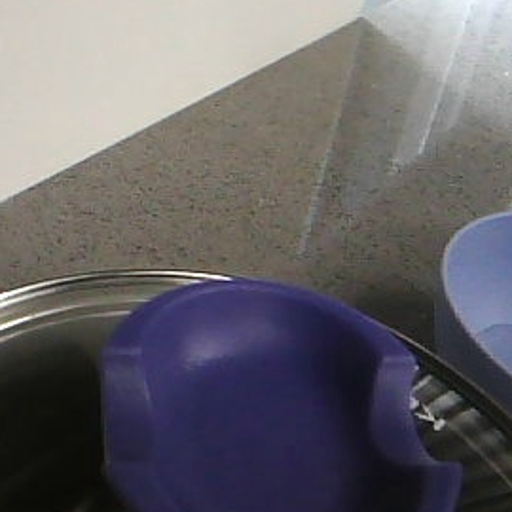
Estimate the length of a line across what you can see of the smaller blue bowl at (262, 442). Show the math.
Physical size ≈ 5.1 cm
Opposite edges: (105, 437), (418, 437)
Apparent size = 418 - 105 = 313 px
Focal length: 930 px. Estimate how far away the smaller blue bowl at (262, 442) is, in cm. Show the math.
Distance = focal length · physical size / apparent size = 930 · 5.1 / 313 = 15.2 cm
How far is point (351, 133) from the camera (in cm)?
63.0
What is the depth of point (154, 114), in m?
0.59
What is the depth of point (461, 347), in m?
0.39
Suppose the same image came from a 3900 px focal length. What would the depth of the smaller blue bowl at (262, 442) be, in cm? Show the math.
Distance = focal length · physical size / apparent size = 3900 · 5.1 / 313 = 63.5 cm
